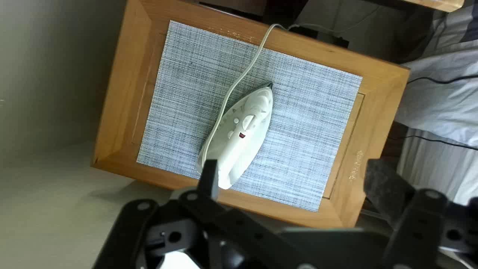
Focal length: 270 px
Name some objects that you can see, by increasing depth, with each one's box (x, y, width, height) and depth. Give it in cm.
- white clothes iron: [196, 83, 77, 106]; 51.4 cm
- gray woven placemat: [137, 21, 224, 190]; 62.8 cm
- white bedding: [395, 6, 83, 140]; 75.0 cm

